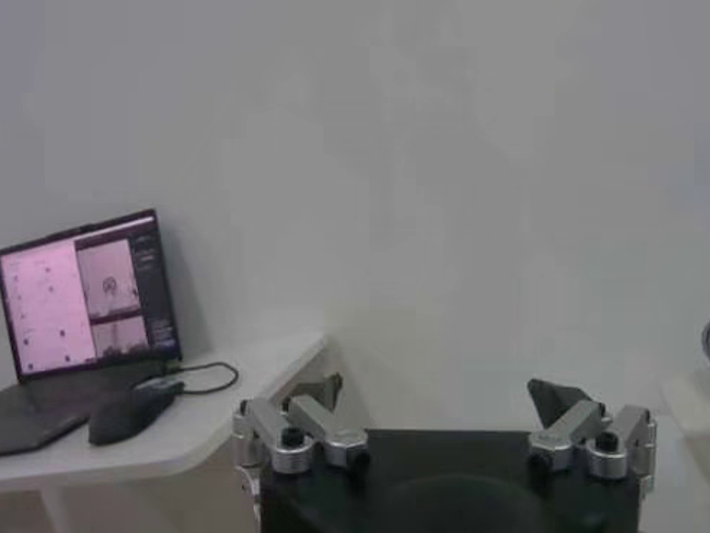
(1) What would a ruler say the dark mouse is, lengthwise? Measure in mm.
Solution: 121
(2) Estimate the distance that separates the laptop at x=83, y=280 and the dark mouse at x=123, y=414. Measure in mm.
Solution: 418
(3) Who is nearer to the camera, the laptop or the dark mouse?
Solution: dark mouse
